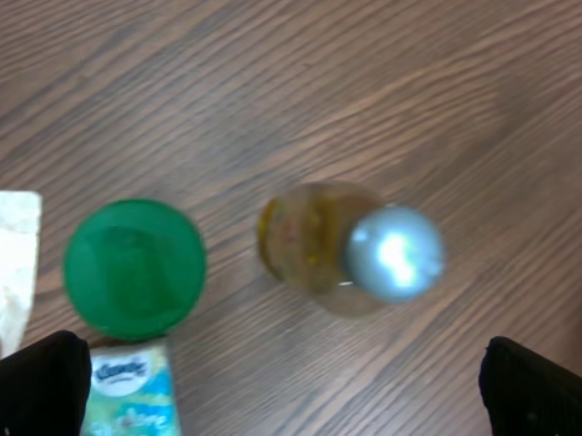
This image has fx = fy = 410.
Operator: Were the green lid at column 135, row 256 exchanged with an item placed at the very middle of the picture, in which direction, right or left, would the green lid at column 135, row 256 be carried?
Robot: Right.
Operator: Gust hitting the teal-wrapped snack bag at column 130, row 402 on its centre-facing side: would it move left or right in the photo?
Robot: Left.
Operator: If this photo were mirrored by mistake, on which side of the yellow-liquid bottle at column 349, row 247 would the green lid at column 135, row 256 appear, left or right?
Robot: Right.
